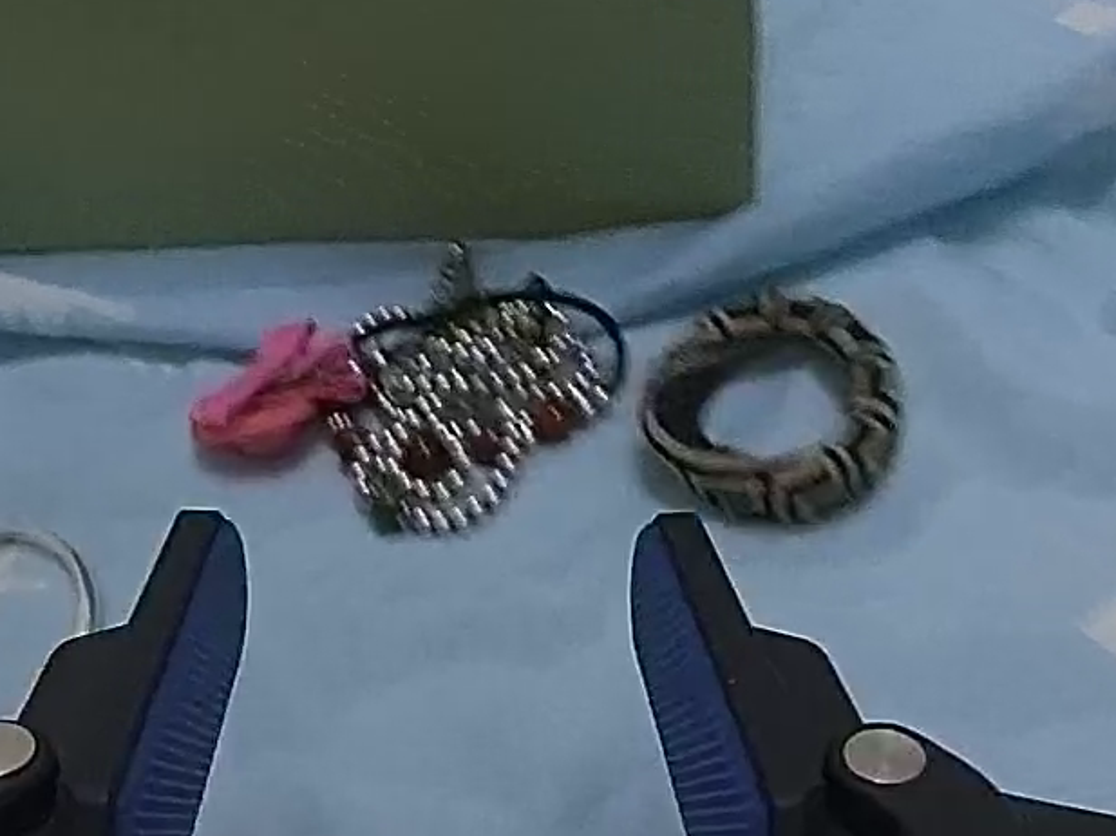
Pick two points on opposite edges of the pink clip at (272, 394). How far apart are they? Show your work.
Actual span: about 3.6 cm
Opposite edges: (199, 446), (349, 342)
Span in the image = sqrt((349 - 199)^2 + (446 - 342)^2) = 183 px
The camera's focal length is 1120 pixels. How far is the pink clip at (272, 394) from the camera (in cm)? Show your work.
Depth = focal length * actual span / span in the image = 1120 * 3.6 / 183 = 22.0 cm
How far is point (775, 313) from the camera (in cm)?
20.7
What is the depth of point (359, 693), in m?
0.172
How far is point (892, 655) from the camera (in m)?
0.159
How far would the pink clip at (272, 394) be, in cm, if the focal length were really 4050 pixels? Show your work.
Depth = focal length * actual span / span in the image = 4050 * 3.6 / 183 = 79.7 cm
